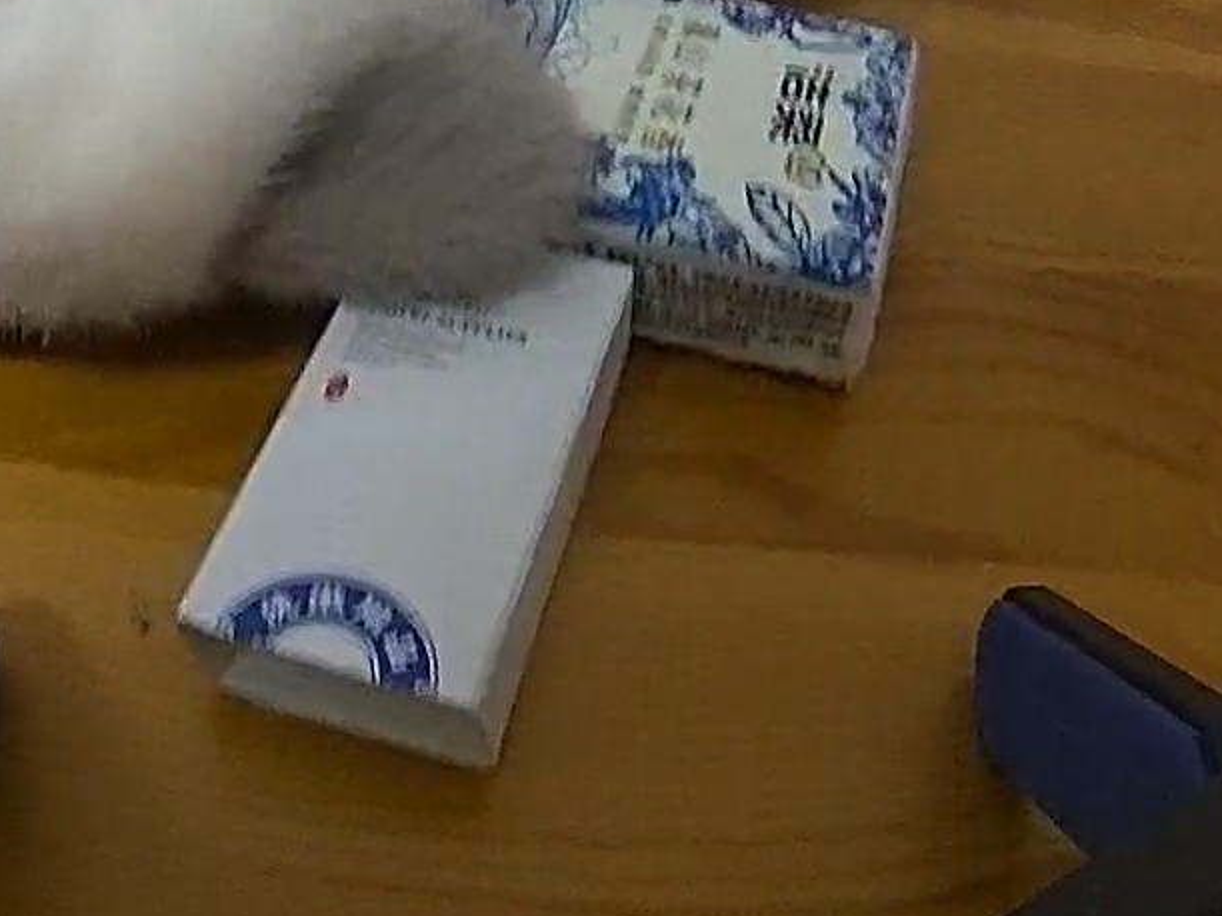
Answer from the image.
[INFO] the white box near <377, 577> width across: 3.3 cm
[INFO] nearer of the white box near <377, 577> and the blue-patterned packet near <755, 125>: the white box
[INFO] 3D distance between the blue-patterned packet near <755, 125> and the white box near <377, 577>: 7.3 cm
